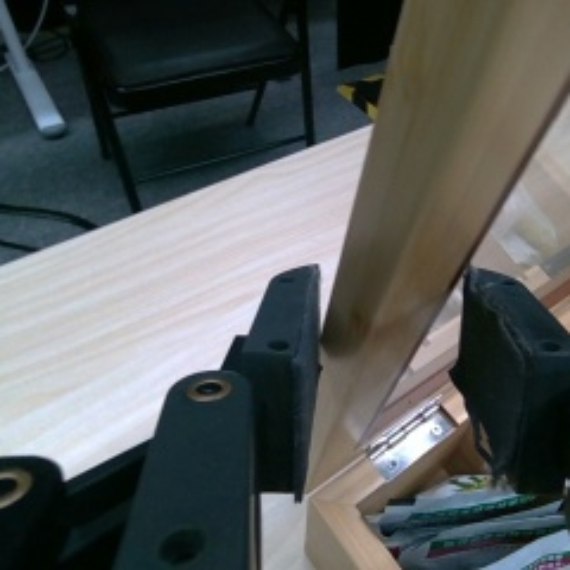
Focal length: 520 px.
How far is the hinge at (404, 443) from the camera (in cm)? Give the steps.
Physical span ~ 3.6 cm
Opposite edges: (376, 463), (447, 415)
Apparent span = sqrt((447 - 376)**2 + (463 - 415)**2) = 86 px
Distance from the camera = focal length * physical span / apparent span = 520 * 3.6 / 86 = 21.8 cm
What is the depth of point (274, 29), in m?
1.064
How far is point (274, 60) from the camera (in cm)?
102.6
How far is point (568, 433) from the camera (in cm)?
7.6
